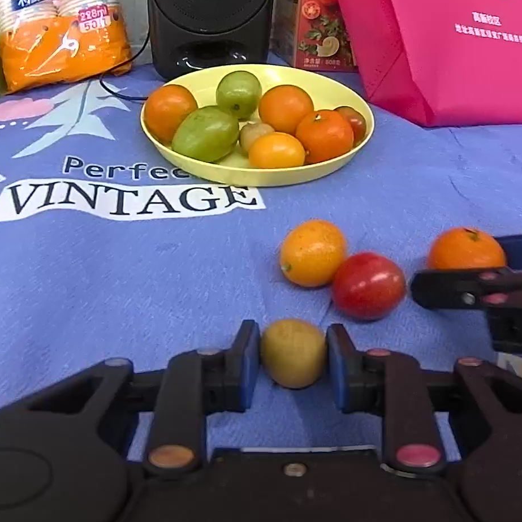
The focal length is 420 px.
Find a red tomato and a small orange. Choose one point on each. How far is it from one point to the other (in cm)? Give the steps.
Red tomato: pixel (368, 285), depth ≈ 17.5 cm
Small orange: pixel (313, 251), depth ≈ 19.1 cm
Difference across the image ≈ 2.7 cm
Depth difference = 19.1 - 17.5 = 1.6 cm
Distance = √(difference across the image² + depth difference²) = √(2.7² + 1.6²) = 3.1 cm
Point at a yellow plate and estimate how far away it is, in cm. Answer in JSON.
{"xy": [351, 152], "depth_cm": 27.9}
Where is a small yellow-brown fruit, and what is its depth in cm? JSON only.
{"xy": [293, 352], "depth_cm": 13.9}
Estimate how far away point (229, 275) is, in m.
0.203
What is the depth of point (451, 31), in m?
0.356
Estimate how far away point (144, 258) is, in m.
0.207
